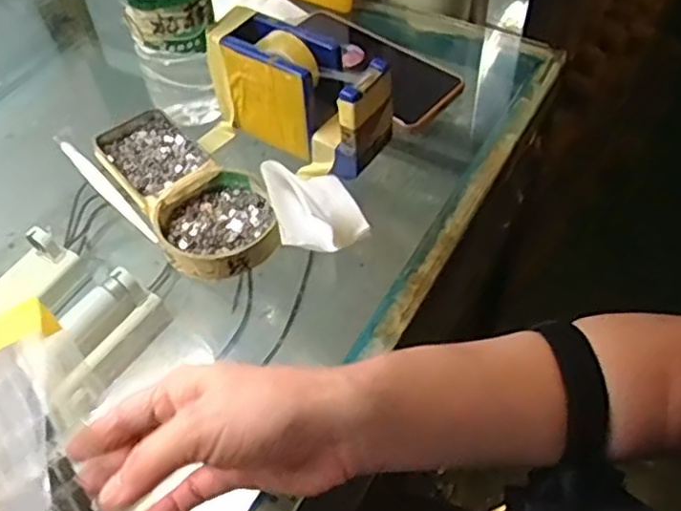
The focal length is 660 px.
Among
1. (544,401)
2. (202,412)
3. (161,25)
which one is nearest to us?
(202,412)

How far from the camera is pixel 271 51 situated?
45.2 cm

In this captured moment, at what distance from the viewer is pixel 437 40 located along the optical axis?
624 millimetres

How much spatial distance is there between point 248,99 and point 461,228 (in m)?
0.183

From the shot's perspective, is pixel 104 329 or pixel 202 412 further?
pixel 104 329

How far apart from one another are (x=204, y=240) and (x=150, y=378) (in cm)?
20.9

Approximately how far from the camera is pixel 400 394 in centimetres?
29.8

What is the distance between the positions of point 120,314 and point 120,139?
0.153m

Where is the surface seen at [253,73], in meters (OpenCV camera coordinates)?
(-0.061, -0.129, 0.466)

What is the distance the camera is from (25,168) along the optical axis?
81.6 cm

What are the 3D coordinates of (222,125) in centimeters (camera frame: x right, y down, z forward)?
(-9.4, -10.4, 52.7)

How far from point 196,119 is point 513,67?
0.962 ft

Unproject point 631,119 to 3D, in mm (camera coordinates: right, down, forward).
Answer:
(503, -234, 1131)

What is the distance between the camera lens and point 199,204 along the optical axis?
0.473 metres

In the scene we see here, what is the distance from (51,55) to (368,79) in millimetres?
636

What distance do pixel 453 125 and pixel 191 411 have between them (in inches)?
21.46

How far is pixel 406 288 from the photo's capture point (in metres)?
0.431

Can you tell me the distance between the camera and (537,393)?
313mm

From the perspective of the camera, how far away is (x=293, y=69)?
44.5 centimetres

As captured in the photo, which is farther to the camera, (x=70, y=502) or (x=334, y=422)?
(x=70, y=502)

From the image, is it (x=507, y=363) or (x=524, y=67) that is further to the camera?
(x=524, y=67)

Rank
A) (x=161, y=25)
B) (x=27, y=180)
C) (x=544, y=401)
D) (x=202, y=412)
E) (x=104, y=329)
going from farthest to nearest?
(x=27, y=180) > (x=104, y=329) > (x=161, y=25) > (x=544, y=401) > (x=202, y=412)

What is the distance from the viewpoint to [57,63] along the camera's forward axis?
914 mm
